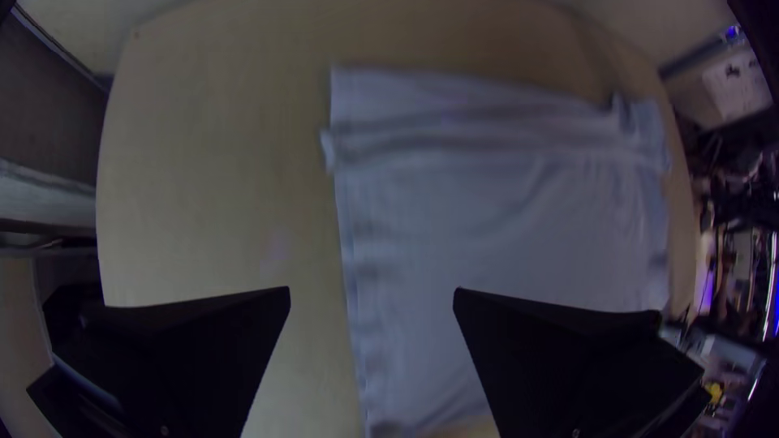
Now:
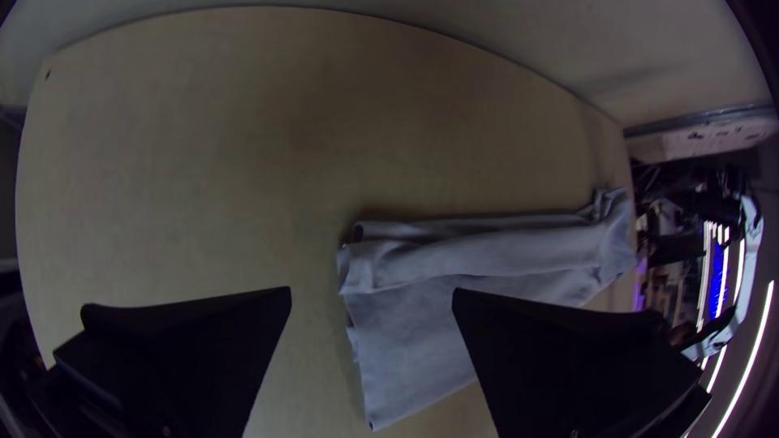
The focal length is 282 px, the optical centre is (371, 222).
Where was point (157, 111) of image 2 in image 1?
[215, 37]
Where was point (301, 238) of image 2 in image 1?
[296, 85]
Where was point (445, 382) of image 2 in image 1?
[435, 231]
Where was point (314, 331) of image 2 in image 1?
[298, 146]
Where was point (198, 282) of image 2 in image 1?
[225, 115]
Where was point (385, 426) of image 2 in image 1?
[363, 266]
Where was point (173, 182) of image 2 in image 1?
[220, 67]
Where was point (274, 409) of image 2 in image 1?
[257, 218]
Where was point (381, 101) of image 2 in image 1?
[358, 15]
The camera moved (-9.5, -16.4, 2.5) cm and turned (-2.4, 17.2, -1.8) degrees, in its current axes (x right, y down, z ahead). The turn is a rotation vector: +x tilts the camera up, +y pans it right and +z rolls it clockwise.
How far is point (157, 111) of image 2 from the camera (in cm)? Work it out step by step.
Match in image 1: (215, 37)
Lens distortion: too large to triangulate
Depth ≈ 14.8 cm
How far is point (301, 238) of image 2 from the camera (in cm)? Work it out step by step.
Match in image 1: (296, 85)
Lens distortion: too large to triangulate
Depth ≈ 19.1 cm
